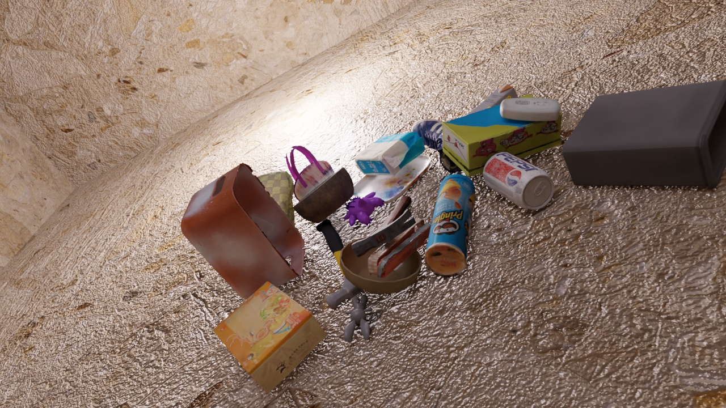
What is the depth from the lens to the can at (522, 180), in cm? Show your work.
Edge pixels: (485, 164), (551, 198)
Real size across the line of sight: about 14.2 cm
Size in the image = sqrt((551 - 485)^2 + (198 - 164)^2) = 74 px
Focal length: about 520 px
Distance = focal length * real size / size in the image = 520 * 14.2 / 74 = 99.8 cm
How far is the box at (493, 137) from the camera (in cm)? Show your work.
Edge pixels: (442, 152), (561, 112)
Real size across the line of sight: about 26.1 cm
Size in the image = sqrt((561 - 442)^2 + (152 - 112)^2) = 126 px
Distance = focal length * real size / size in the image = 520 * 26.1 / 126 = 107.7 cm
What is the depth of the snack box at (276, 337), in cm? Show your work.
Edge pixels: (245, 370), (310, 312)
Real size across the line of sight: about 16.4 cm
Size in the image = sqrt((310 - 245)^2 + (370 - 312)^2) = 87 px
Distance = focal length * real size / size in the image = 520 * 16.4 / 87 = 98.0 cm
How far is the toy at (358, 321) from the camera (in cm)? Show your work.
Edge pixels: (363, 294), (367, 340)
Real size across the line of sight: about 8.3 cm
Size in the image = sqrt((367 - 363)^2 + (340 - 294)^2) = 46 px
Distance = focal length * real size / size in the image = 520 * 8.3 / 46 = 93.8 cm
